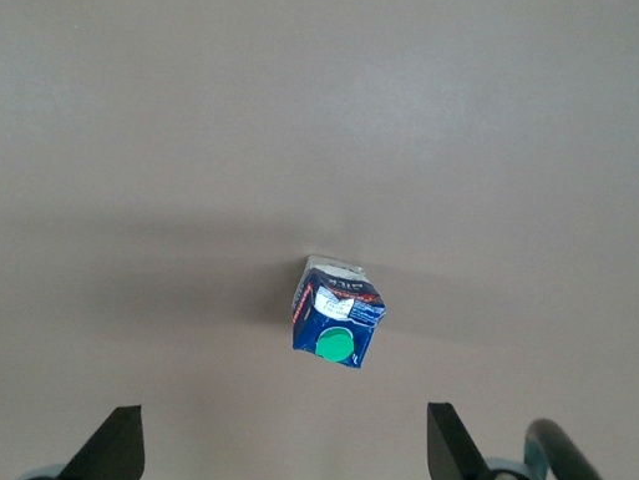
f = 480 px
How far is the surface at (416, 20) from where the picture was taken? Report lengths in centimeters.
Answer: 57.5
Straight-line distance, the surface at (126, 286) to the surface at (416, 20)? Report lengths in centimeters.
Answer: 49.9
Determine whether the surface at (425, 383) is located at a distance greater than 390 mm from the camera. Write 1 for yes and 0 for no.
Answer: 1
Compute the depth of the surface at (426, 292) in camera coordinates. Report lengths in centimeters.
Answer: 63.6
